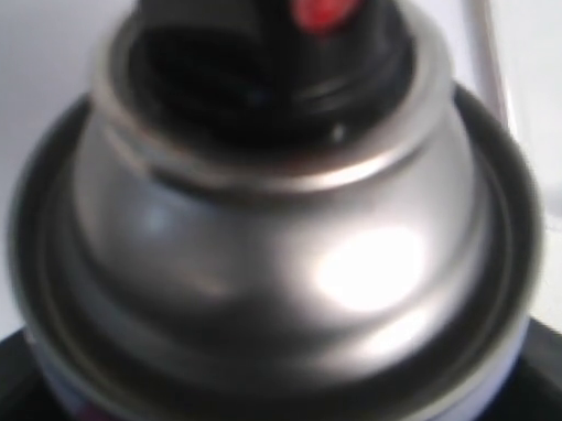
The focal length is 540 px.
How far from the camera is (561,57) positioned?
23.6cm

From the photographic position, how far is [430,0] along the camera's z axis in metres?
0.200

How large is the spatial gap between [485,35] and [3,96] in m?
0.175

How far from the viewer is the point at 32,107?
152 millimetres

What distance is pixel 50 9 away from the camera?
147mm

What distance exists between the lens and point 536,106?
0.236 metres

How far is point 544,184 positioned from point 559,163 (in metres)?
0.012

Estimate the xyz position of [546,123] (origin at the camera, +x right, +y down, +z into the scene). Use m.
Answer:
(0.117, -0.038, 0.242)

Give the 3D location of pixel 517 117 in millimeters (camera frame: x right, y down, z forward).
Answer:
(101, -40, 233)

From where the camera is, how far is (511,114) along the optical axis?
0.743 ft

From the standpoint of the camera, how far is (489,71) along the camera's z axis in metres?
0.219

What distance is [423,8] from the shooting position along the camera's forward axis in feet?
0.655

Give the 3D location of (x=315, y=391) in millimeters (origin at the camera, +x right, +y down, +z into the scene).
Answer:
(4, 21, 67)

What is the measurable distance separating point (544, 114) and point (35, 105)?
205 mm

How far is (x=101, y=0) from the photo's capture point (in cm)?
15.2
